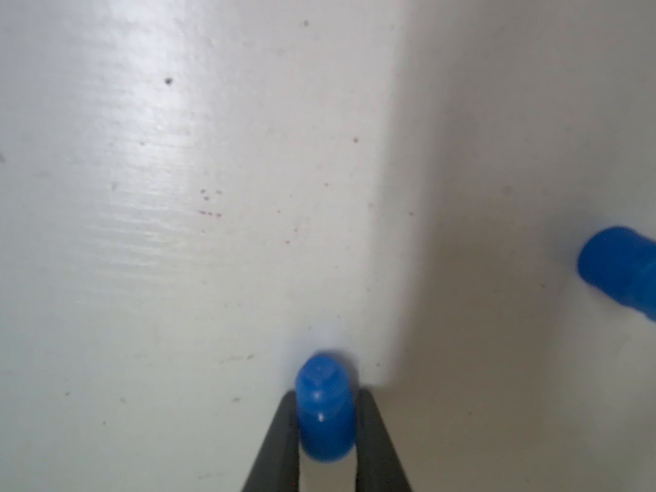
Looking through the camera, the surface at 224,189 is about 0.073 m away.
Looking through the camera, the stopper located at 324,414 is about 0.082 m away.
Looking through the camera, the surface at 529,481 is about 0.126 m away.
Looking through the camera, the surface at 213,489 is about 0.114 m away.
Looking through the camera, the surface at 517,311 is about 0.094 m away.
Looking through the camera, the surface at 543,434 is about 0.116 m away.
